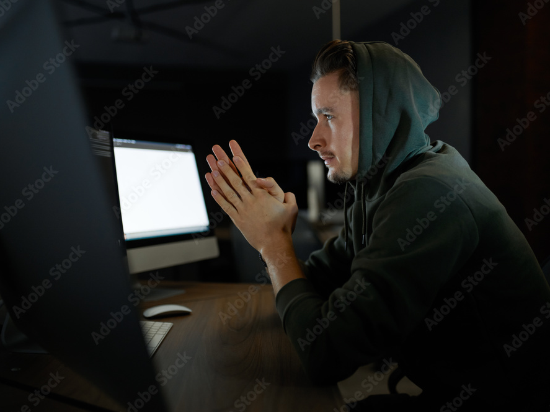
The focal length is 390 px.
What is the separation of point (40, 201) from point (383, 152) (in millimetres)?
767

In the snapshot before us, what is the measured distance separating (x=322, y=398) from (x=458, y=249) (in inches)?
14.3

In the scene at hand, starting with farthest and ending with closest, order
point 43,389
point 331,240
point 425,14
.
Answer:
point 425,14, point 331,240, point 43,389

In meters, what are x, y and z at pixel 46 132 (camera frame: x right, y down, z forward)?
(-0.18, -0.06, 0.31)

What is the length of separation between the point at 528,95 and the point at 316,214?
6.36 ft

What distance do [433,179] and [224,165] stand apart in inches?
19.6

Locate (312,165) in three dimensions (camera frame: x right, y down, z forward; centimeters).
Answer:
(35, -38, 367)

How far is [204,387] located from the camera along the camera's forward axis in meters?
0.68

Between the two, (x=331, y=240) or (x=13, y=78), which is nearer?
(x=13, y=78)

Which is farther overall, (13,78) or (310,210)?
(310,210)

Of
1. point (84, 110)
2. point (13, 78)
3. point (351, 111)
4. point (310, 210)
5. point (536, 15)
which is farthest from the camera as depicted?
point (310, 210)

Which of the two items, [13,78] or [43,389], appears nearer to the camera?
[13,78]

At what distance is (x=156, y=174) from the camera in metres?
1.39

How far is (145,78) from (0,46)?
592 cm

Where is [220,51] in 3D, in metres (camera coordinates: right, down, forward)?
(-0.69, -1.97, 5.00)

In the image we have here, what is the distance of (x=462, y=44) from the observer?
257 cm

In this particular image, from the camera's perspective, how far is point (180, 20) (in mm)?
4101

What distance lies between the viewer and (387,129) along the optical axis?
36.5 inches

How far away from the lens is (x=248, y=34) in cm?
444

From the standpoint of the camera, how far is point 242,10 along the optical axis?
3781 millimetres

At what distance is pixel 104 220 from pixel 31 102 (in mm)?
122

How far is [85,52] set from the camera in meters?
5.21

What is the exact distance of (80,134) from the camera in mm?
286
